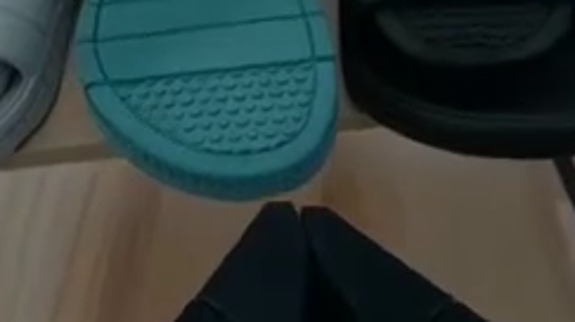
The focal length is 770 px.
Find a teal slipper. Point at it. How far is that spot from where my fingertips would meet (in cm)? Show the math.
Where the fingertips would meet: pixel (299, 247), depth ~ 11.0 cm
Teal slipper: pixel (204, 39), depth ~ 31.4 cm
Forward = object depth - fingertip depth = 31.4 - 11.0 = 20.4 cm
Right of the fingertips ~ -2.0 cm
Down from the fingertips ~ -4.9 cm
Straight-line distance = sqrt(forward**2 + right**2 + down**2) = sqrt(20.4**2 + (-2.0)**2 + (-4.9)**2) = 21.1 cm
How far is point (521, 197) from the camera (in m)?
0.492
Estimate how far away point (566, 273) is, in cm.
44.8
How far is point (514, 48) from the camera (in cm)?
30.9
